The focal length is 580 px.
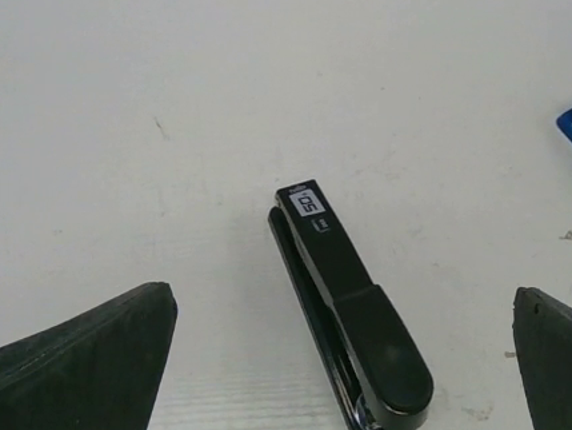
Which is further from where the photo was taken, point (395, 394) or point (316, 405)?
point (316, 405)

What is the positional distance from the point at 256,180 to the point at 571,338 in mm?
279

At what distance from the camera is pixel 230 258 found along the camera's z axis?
0.34 meters

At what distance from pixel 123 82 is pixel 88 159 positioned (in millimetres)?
61

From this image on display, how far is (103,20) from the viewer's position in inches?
16.45

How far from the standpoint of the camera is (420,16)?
43.9 centimetres

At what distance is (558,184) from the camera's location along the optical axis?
1.236 feet

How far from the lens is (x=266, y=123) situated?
1.268 ft

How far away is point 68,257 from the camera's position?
1.115 ft

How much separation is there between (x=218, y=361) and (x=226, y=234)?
0.07 m

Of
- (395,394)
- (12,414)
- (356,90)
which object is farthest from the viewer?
(356,90)

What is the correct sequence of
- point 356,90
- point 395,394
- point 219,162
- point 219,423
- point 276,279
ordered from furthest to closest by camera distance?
1. point 356,90
2. point 219,162
3. point 276,279
4. point 219,423
5. point 395,394

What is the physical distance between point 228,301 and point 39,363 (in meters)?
0.24

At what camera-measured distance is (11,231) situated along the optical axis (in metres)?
0.34

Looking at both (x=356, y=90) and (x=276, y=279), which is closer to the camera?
(x=276, y=279)

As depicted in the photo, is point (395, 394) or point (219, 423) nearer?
point (395, 394)

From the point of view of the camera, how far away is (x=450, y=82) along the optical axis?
41.1cm

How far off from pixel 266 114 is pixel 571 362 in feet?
1.02

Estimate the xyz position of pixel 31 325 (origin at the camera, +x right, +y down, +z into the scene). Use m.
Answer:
(-0.133, 0.058, 0.322)

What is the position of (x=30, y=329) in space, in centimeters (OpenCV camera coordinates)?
(-13.3, 6.0, 32.1)

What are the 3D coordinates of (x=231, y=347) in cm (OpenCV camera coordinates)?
(-2.9, 7.2, 32.0)

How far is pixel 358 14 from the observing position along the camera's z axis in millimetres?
436

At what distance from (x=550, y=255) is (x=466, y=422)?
123 millimetres
